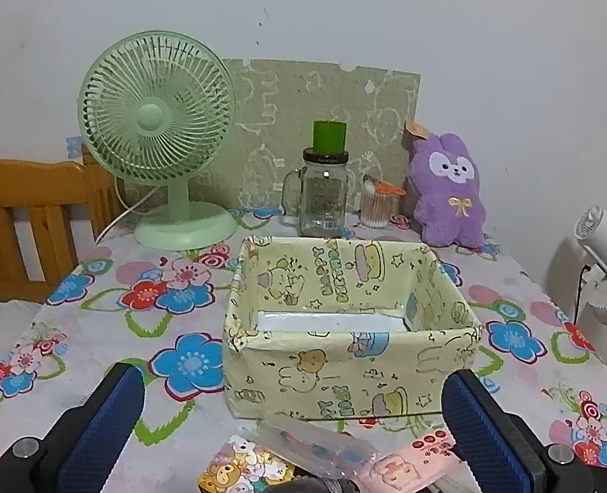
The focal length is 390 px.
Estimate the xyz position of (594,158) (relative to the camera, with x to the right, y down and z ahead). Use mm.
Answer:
(712, -221, 740)

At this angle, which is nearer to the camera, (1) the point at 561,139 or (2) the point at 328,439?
(2) the point at 328,439

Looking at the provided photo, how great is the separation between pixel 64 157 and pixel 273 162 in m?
0.43

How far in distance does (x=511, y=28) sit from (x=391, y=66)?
0.928 feet

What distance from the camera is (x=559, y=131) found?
0.71m

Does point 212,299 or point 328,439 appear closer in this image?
point 328,439

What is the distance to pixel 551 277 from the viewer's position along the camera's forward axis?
87.3 centimetres

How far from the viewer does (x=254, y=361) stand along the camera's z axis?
0.26m

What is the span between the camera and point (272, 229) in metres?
0.66

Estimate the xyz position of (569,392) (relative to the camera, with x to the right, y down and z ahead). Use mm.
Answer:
(288, 154, 326)

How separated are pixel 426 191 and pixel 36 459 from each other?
661 mm

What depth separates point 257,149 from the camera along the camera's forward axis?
0.70 m

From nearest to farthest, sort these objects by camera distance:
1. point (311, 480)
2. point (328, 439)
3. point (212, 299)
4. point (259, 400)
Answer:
point (311, 480)
point (328, 439)
point (259, 400)
point (212, 299)

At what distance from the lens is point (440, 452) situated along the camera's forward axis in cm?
23.1

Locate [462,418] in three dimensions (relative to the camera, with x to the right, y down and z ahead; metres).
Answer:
(0.044, 0.047, 0.094)

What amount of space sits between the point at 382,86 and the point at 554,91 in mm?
403

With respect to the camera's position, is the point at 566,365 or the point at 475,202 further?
the point at 475,202

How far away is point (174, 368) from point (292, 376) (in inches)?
5.66

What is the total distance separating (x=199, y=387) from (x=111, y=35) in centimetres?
63.0

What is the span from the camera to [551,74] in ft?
2.15

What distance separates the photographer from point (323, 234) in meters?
0.62

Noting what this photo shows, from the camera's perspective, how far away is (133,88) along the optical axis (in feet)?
1.40

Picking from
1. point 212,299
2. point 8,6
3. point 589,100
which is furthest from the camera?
point 589,100
